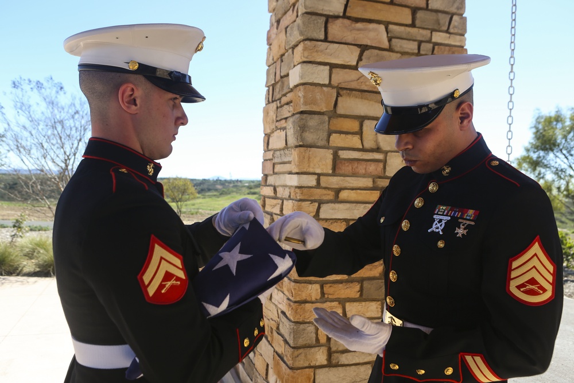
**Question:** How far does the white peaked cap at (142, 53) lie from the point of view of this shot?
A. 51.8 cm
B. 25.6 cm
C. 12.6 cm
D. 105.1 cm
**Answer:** D

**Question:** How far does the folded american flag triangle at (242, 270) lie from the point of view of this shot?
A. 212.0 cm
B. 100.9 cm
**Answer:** B

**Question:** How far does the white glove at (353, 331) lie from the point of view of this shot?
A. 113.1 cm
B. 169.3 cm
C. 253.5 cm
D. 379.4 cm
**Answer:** A

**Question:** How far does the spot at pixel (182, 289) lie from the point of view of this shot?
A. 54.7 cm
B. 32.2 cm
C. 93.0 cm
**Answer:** C

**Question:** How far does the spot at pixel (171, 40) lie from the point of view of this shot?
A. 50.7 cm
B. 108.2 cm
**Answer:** B

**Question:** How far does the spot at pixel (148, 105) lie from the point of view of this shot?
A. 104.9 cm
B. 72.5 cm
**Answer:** A

